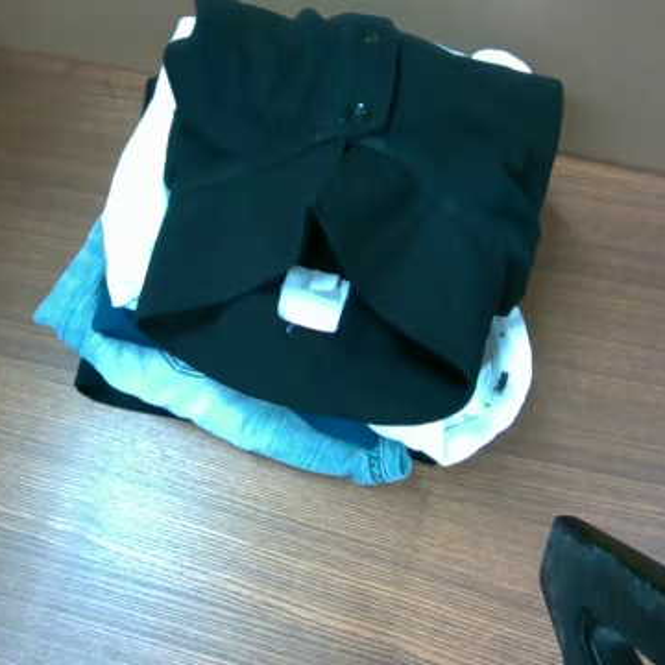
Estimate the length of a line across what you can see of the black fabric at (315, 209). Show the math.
Physical size: about 18.1 cm
Edges: (169, 185), (534, 246)
Size in the image = sqrt((534 - 169)^2 + (246 - 185)^2) = 370 px
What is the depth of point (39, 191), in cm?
49.3
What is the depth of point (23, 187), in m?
0.50
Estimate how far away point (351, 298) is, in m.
0.28
